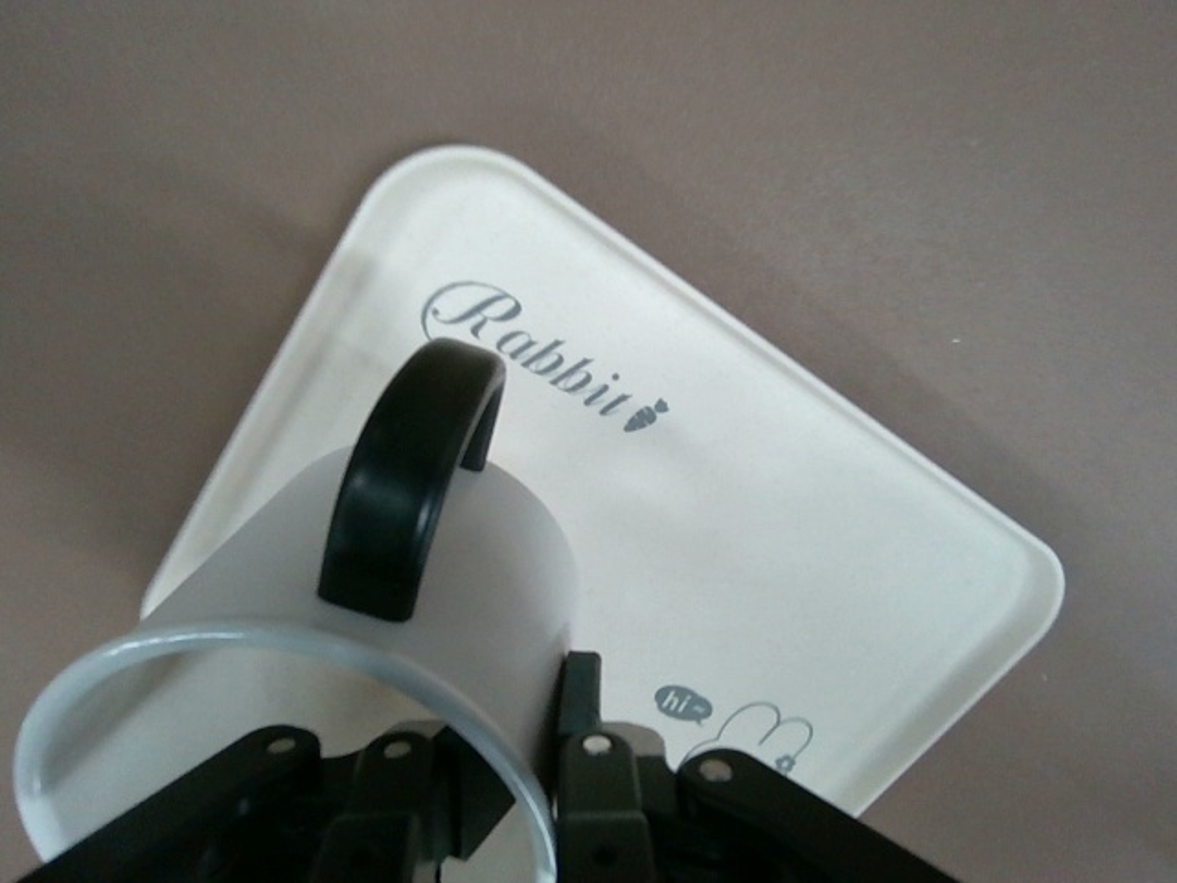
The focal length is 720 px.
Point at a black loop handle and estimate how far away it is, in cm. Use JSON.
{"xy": [431, 424], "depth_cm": 11.4}
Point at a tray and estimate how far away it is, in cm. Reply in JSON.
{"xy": [802, 598], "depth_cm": 28.1}
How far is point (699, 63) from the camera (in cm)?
20.7
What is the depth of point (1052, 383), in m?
0.26
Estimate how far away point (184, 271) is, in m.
0.21
